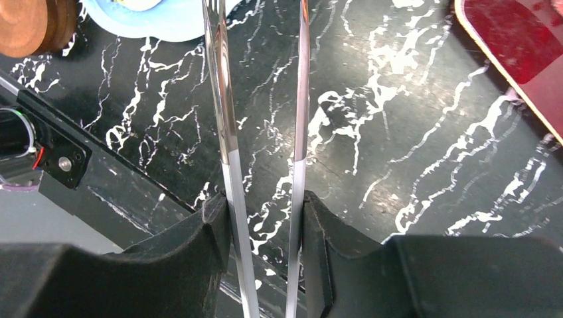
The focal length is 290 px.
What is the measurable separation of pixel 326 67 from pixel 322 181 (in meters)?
0.121

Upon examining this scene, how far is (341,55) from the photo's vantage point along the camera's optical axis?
0.918ft

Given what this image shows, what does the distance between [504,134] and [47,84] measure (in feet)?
1.718

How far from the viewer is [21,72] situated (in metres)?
0.370

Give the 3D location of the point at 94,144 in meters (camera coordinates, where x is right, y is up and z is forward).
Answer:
(-0.247, 0.024, 0.377)

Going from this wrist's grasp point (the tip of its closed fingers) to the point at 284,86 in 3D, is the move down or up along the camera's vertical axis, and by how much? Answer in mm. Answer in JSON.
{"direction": "up", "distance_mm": 96}

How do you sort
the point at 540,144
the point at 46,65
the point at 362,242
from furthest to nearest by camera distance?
the point at 46,65, the point at 540,144, the point at 362,242

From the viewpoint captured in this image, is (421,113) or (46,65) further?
(46,65)

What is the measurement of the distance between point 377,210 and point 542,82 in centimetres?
18.4

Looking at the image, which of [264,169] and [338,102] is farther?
[264,169]

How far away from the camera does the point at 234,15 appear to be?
11.49 inches

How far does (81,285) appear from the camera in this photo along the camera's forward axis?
38mm

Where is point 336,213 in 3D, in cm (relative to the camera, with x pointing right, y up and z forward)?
(6.2, -5.8, 32.4)

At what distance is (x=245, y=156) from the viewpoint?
33.1cm

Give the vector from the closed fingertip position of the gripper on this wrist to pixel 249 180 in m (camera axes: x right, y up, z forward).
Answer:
(-0.030, -0.004, 0.188)

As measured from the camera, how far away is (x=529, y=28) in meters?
0.239

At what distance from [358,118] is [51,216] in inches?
18.18

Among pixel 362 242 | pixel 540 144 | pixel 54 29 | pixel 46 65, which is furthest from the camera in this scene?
pixel 46 65

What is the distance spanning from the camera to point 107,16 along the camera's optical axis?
298mm

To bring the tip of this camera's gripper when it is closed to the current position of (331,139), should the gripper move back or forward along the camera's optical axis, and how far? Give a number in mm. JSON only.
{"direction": "forward", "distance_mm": 155}

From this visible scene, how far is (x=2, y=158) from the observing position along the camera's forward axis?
35.7cm

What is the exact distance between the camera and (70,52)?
0.346m

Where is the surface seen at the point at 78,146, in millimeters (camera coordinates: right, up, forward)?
(-268, 20, 375)

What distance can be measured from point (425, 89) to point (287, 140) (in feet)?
0.474

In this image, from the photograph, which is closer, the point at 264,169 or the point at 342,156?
the point at 342,156

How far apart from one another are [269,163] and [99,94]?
0.229 meters

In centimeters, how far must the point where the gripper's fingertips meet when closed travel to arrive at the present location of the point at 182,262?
8.5
